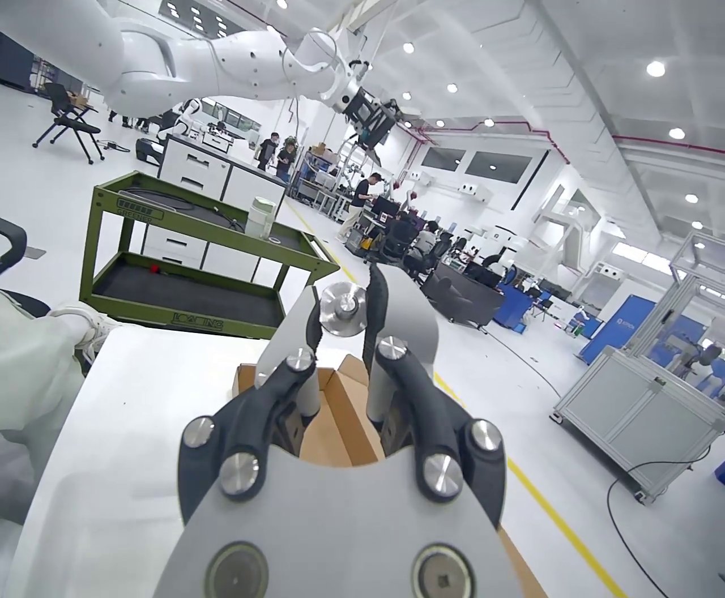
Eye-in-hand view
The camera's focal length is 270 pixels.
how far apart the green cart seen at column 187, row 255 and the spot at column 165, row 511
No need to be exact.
Around 177 cm.
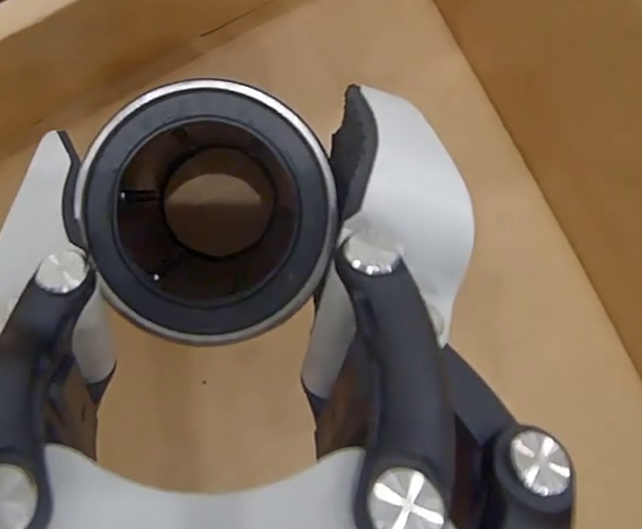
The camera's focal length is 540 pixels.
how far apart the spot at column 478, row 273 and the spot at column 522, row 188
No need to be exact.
Around 3 cm.
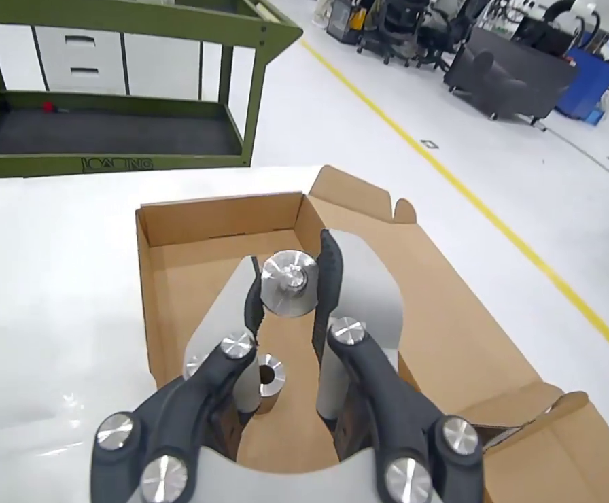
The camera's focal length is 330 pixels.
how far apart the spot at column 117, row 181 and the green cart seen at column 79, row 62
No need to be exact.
Around 143 cm.
